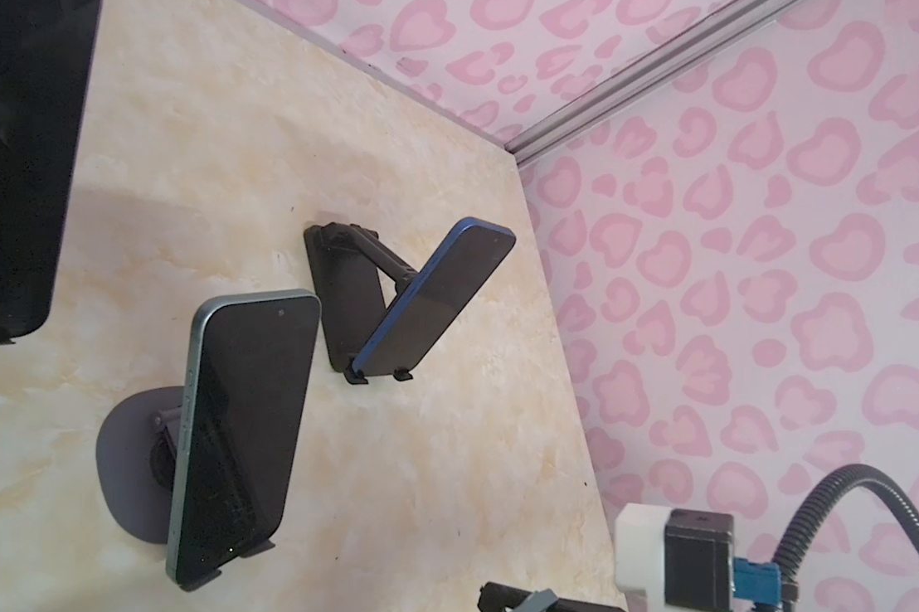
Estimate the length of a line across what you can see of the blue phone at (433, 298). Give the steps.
Physical size ≈ 14.5 cm
Endpoints: (371, 376), (493, 224)
Size in the image = √((493 - 371)² + (376 - 224)²) = 195 px
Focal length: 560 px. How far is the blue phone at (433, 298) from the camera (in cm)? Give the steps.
Distance from the camera = focal length × physical size / size in the image = 560 × 14.5 / 195 = 41.6 cm
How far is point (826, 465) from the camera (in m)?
0.666
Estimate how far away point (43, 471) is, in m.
0.272
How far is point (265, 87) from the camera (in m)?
0.459
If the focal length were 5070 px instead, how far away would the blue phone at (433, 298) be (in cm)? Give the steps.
Distance from the camera = focal length × physical size / size in the image = 5070 × 14.5 / 195 = 377.0 cm
